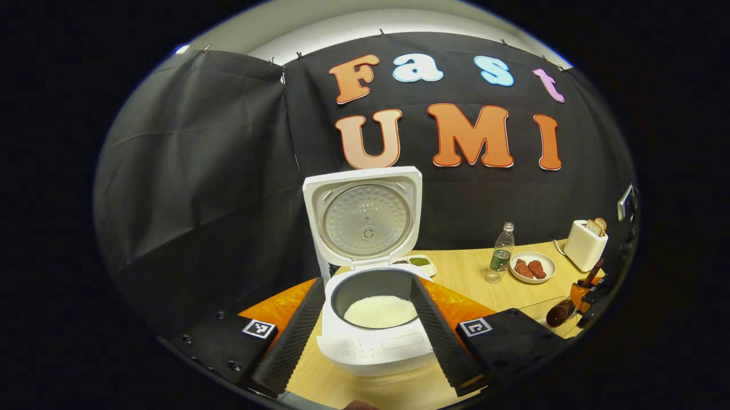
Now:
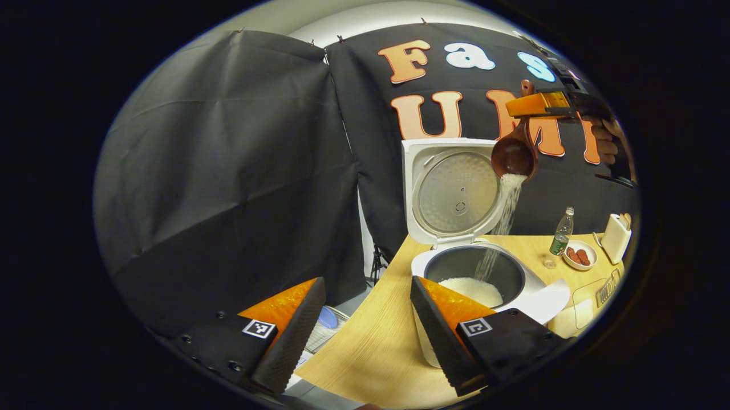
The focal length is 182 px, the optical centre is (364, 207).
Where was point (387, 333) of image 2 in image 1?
[315, 342]
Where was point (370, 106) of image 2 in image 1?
[318, 127]
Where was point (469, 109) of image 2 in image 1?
[409, 126]
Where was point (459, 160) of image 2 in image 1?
[359, 192]
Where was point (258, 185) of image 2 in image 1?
[210, 210]
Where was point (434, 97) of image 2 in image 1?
[375, 116]
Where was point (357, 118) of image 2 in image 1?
[305, 139]
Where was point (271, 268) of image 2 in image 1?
[227, 283]
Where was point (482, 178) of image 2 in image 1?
[387, 206]
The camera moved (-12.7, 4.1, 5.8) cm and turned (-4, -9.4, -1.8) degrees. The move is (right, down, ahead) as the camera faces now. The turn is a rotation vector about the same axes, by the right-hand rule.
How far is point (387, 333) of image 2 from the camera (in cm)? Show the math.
Same point in image 1: (315, 342)
Lens distortion: too large to triangulate
Estimated depth ~ 30.6 cm
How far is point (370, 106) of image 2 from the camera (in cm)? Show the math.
Same point in image 1: (318, 127)
Lens distortion: too large to triangulate
Estimated depth ~ 82.8 cm
